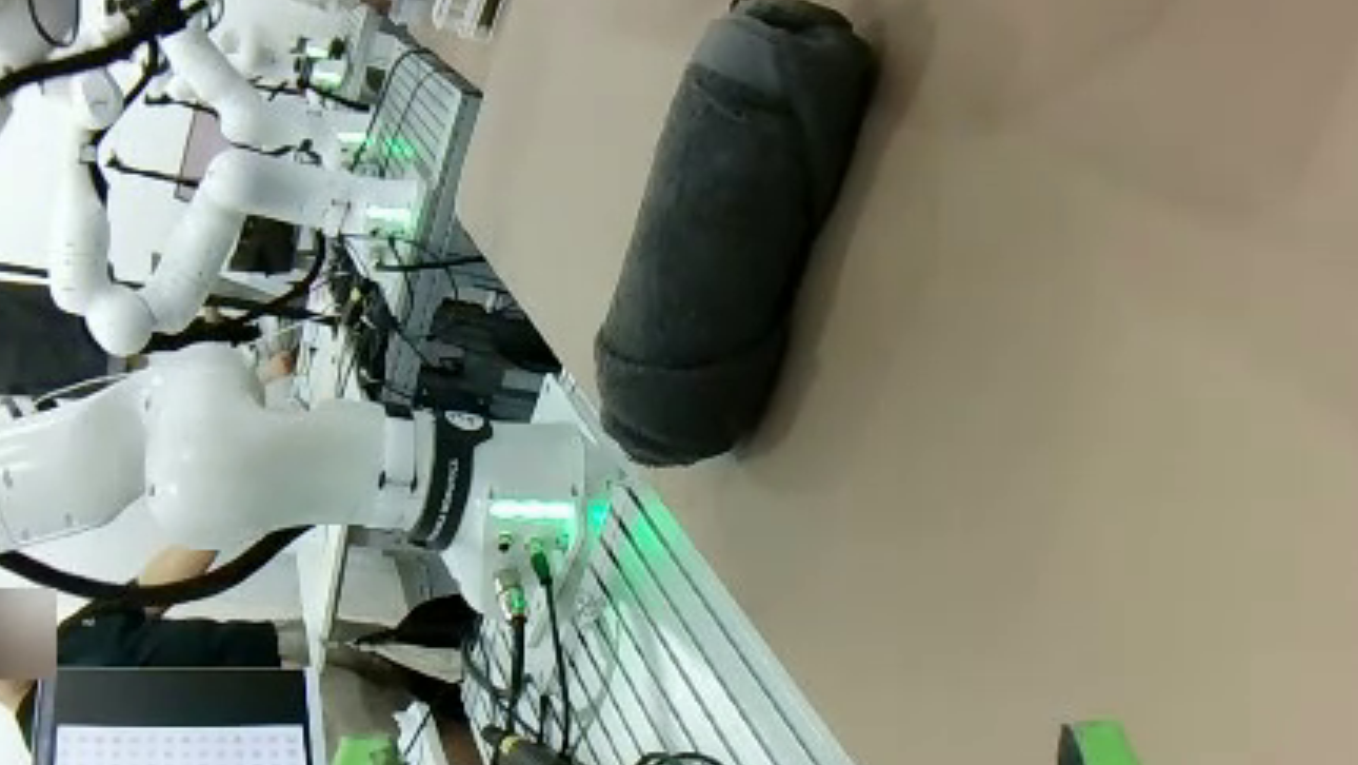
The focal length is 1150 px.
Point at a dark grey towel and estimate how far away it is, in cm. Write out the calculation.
Position in the image: (731, 222)
Endpoints: (651, 463), (805, 1)
Size in the image = √((805 - 651)² + (463 - 1)²) = 487 px
Real size ≈ 21.3 cm
Distance from the camera = focal length · real size / size in the image = 1150 · 21.3 / 487 = 50.3 cm
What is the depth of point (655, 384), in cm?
48.8
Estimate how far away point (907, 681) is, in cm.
40.6
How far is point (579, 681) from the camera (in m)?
1.01
